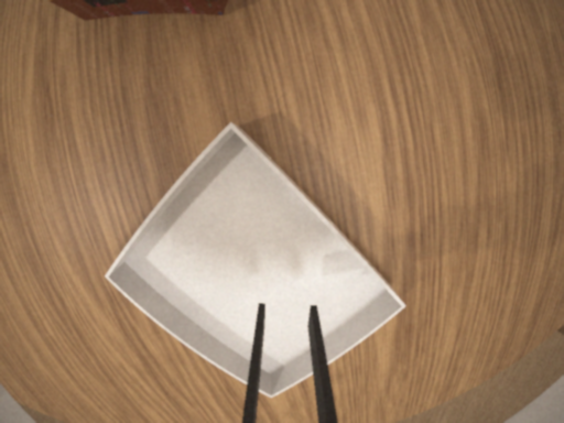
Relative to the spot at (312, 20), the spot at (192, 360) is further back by 5.9 cm.
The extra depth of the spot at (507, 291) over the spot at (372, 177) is 3.2 cm.
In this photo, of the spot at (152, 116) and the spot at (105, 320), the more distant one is the spot at (105, 320).
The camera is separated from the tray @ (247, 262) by 15.9 cm.
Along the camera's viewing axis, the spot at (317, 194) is 15.3 cm out.
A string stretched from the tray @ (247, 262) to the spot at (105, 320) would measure 14.2 cm.
